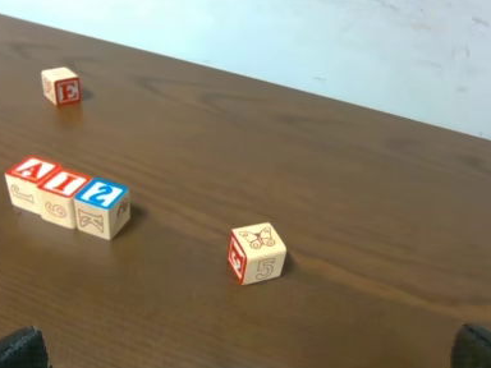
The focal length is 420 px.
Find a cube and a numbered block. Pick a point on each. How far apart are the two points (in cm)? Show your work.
Cube: at (60, 79), depth ≈ 44.2 cm
Numbered block: at (256, 252), depth ≈ 27.8 cm
Offset across the image ≈ 26.3 cm
Depth offset = 44.2 - 27.8 = 16.4 cm
Total distance = √(offset across the image² + depth offset²) = √(26.3² + 16.4²) = 31.0 cm
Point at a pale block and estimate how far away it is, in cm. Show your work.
Pixel: (58, 189)
Opposite edges: (51, 221), (67, 170)
Apparent size = √((67 - 51)² + (221 - 170)²) = 53 px
True size ≈ 4.0 cm
Distance = focal length · true size / apparent size = 420 · 4.0 / 53 = 31.7 cm
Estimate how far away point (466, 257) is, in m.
0.352
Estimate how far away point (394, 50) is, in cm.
55.3
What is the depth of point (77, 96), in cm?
46.5
